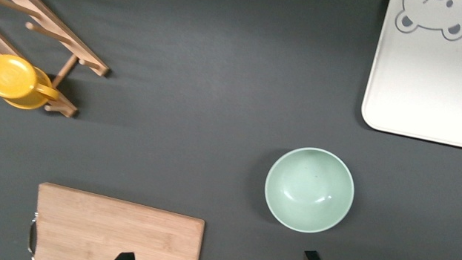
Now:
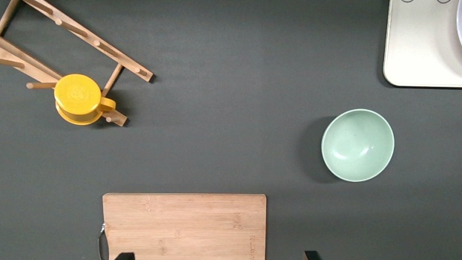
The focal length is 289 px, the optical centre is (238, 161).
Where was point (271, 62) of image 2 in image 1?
[233, 77]
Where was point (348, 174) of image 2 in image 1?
[293, 220]
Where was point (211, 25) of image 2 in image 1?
[176, 26]
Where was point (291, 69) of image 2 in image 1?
[254, 88]
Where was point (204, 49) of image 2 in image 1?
[164, 51]
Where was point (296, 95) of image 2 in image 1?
[255, 118]
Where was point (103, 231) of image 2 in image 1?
[35, 220]
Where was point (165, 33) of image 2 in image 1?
[128, 27]
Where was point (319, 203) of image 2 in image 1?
[263, 243]
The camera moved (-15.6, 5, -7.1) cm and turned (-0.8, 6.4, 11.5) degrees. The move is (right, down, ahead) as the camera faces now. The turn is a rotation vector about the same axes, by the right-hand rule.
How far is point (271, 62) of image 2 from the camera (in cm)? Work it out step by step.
Match in image 1: (233, 77)
Lens distortion: small
Without the rotation = (233, 77) rotated by (0.8, -6.4, -11.5) degrees = (183, 78)
Shift in x = 183 - 271 = -88 px
Pixels from centre = 183 - 238 = -55 px
Depth = (focal length * move right - pixels from centre * move ahead) / shift = (289 * (-15.6) - (-55) * (-7.1)) / (-88) = (-4508.4 - 390.5) / (-88) = -4898.9 / (-88) = 55.7 cm
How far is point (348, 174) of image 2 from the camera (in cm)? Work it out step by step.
Match in image 1: (293, 220)
Lens distortion: small
Without the rotation = (293, 220) rotated by (0.8, -6.4, -11.5) degrees = (270, 206)
Shift in x = 270 - 348 = -78 px
Pixels from centre = 270 - 238 = 32 px
Depth = (focal length * move right - pixels from centre * move ahead) / shift = (289 * (-15.6) - 32 * (-7.1)) / (-78) = (-4508.4 - (-227.2)) / (-78) = -4281.2 / (-78) = 54.9 cm
